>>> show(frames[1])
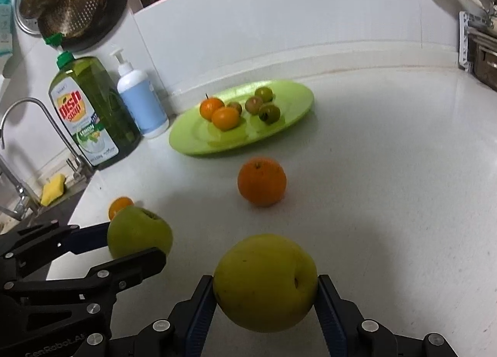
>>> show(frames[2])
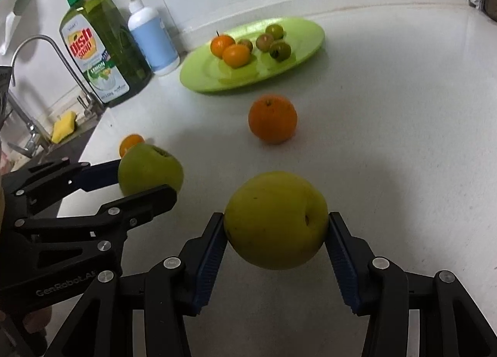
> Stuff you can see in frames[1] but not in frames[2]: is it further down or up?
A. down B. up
B
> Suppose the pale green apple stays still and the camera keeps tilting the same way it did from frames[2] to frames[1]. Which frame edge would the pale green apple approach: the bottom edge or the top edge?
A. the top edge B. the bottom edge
B
